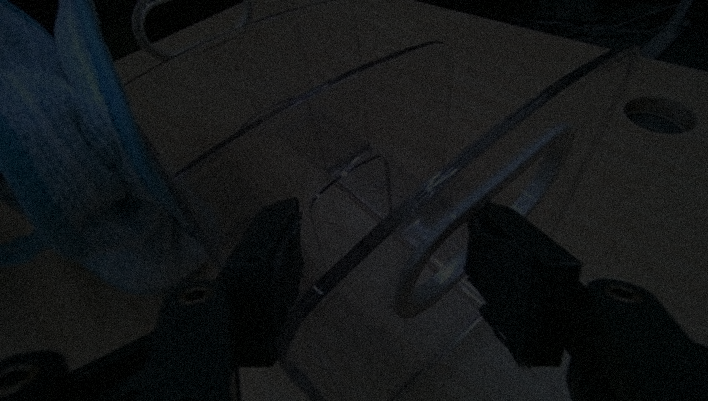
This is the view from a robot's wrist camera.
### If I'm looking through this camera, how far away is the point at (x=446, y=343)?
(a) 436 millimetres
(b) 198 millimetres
(b)

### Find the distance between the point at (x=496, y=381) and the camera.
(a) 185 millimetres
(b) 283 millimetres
(a)

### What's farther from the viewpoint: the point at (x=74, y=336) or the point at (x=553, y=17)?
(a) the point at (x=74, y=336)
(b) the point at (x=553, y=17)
(b)

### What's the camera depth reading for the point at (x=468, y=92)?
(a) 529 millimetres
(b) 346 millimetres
(b)

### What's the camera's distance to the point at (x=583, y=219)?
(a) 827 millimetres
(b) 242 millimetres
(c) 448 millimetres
(b)

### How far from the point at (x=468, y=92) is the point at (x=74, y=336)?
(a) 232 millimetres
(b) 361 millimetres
(b)

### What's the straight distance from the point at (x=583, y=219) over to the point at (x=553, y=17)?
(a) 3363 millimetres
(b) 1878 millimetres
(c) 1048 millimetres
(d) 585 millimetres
(b)

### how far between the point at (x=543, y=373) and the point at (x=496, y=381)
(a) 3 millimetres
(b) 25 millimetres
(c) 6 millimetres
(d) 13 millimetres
(b)

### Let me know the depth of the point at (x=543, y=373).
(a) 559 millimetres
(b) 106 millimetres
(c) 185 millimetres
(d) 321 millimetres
(c)

